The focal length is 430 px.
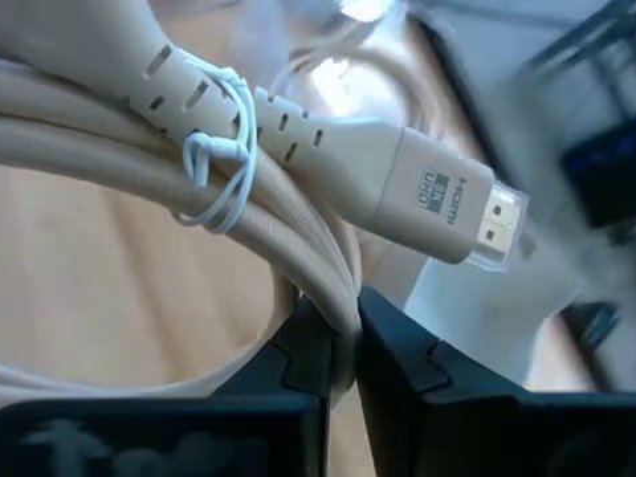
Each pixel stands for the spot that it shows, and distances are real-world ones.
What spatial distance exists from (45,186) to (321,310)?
226 millimetres

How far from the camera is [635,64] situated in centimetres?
239.3

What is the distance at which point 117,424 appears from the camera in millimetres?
35

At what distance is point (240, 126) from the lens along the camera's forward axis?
0.068 meters

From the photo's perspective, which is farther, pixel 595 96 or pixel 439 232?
pixel 595 96

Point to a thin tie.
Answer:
(221, 149)

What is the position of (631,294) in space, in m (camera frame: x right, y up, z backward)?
(1.708, -0.308, -2.373)

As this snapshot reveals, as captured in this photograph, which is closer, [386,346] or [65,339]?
[386,346]

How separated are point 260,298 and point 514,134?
237.2 cm

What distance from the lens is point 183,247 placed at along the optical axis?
276mm

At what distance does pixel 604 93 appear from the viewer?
267.6 centimetres

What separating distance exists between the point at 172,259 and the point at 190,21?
0.199m

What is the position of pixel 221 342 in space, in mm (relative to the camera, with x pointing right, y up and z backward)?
(-60, -65, -269)

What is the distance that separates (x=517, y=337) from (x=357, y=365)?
1.025ft

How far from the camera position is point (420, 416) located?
63 mm

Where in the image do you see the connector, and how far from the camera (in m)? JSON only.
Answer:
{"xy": [443, 199], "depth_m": 0.077}

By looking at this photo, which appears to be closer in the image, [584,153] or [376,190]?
[376,190]

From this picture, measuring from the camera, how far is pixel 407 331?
3.19 inches

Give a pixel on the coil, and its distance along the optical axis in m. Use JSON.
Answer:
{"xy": [323, 286], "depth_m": 0.080}

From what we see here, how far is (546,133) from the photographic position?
2.521 metres
